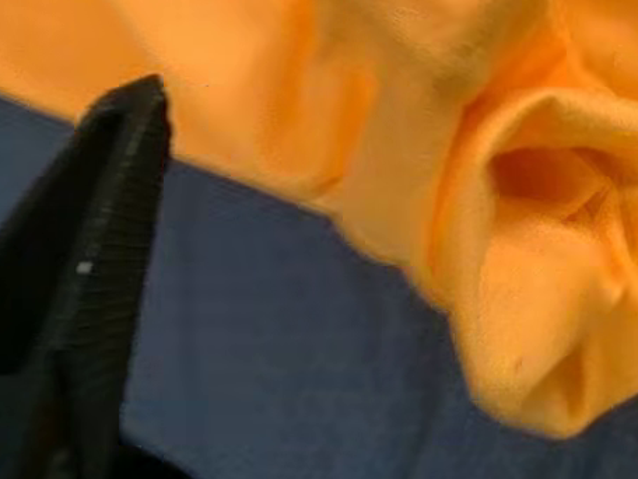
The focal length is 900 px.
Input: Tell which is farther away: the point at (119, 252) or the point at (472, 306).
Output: point at (472, 306)
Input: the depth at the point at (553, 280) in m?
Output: 0.145
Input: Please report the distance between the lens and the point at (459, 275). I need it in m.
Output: 0.146
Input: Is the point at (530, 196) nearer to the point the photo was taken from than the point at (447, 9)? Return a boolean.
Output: false
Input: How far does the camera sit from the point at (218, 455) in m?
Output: 0.234
